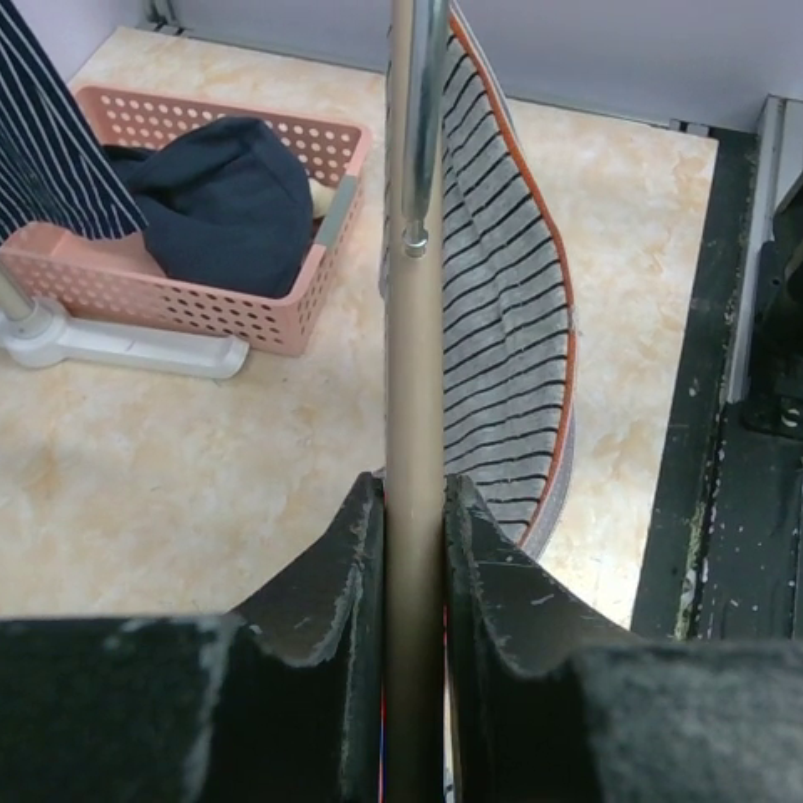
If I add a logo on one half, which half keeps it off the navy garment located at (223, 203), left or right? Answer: Right
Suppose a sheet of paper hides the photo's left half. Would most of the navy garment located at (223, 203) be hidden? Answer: Yes
